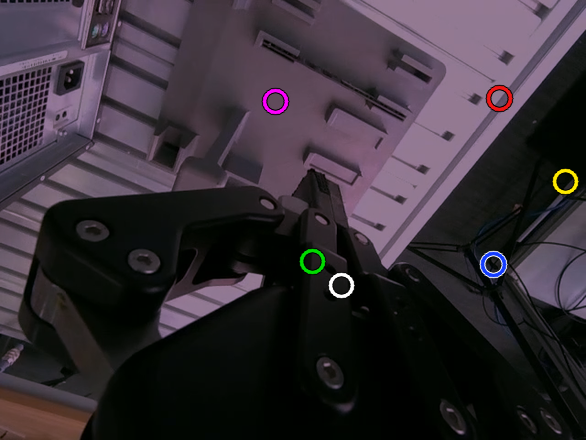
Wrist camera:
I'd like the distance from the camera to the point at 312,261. 0.095 meters.
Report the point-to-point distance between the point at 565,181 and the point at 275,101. 1.144 meters.
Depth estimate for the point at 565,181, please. 1.097 meters.
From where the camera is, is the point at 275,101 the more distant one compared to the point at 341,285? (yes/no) Yes.
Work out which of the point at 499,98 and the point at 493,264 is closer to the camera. The point at 499,98.
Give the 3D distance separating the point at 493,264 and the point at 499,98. 1.191 meters.
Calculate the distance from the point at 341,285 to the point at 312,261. 0.010 meters.
